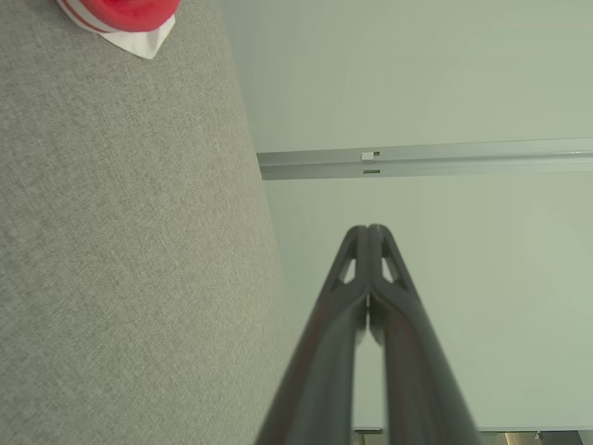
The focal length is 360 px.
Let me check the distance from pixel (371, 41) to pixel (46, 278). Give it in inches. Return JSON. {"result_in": 22}
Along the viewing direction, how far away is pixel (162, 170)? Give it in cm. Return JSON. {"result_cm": 24}
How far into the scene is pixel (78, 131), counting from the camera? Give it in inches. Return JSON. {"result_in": 7}
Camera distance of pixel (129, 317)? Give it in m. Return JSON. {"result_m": 0.21}
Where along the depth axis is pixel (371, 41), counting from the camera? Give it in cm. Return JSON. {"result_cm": 56}
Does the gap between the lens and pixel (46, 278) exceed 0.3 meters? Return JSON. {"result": false}
